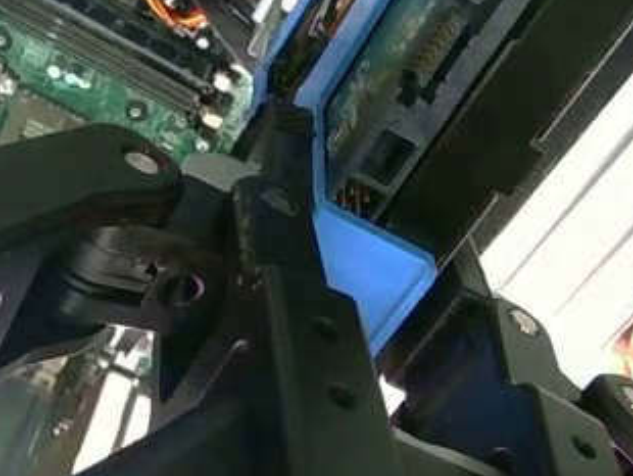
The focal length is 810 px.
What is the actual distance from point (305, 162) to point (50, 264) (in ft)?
0.156

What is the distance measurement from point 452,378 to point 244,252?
42 mm

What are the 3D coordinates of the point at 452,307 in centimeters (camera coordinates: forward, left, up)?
(12.9, -2.1, -1.1)

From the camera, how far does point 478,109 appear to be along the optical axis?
11.8 centimetres

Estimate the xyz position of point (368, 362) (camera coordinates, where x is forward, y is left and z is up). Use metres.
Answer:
(0.087, -0.006, -0.013)

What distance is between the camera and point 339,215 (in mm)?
119

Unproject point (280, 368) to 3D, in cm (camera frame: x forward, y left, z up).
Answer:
(8.0, 0.4, -1.3)

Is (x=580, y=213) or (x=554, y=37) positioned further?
(x=580, y=213)

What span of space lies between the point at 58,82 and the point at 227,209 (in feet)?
1.084

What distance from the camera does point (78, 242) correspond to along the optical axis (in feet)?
0.324

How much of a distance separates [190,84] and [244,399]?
0.337m

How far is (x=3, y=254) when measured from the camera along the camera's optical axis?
0.091 metres

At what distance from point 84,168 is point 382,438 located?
0.050 m

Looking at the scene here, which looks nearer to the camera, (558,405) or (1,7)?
(558,405)

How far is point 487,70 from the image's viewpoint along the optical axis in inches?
4.57

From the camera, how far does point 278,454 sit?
7.2 cm

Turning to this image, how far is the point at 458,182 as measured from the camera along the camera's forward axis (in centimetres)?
12.4

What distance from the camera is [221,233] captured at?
11.5 cm

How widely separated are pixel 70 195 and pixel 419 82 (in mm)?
54

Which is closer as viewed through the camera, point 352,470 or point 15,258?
point 352,470

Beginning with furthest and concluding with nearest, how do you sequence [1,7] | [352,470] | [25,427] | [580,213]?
1. [580,213]
2. [25,427]
3. [1,7]
4. [352,470]

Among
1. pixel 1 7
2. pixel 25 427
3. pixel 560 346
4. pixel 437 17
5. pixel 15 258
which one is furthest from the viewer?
pixel 560 346

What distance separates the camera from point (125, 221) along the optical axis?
0.337 ft
